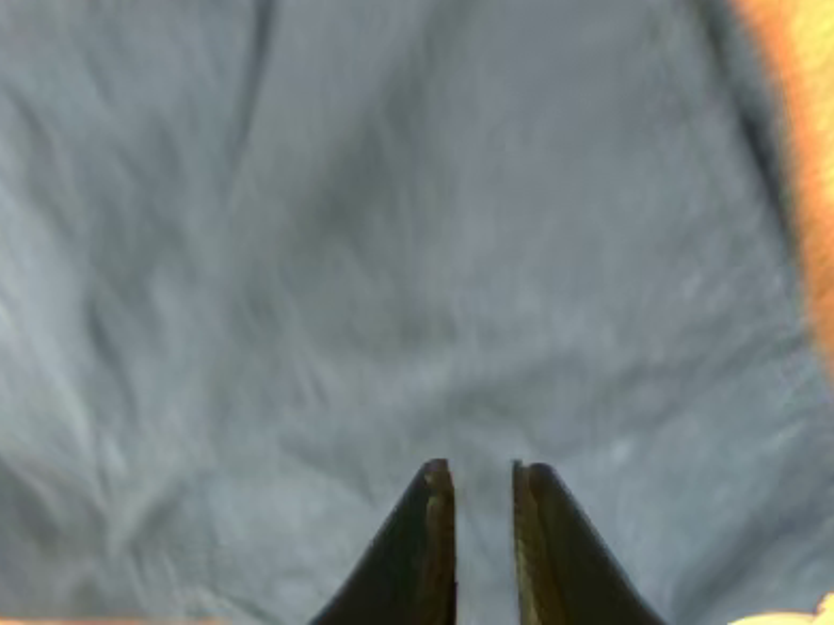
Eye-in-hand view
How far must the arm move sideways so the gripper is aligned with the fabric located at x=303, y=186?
For the fabric: 6.3 cm to the left.

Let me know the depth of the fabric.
Its depth is about 22.1 cm.

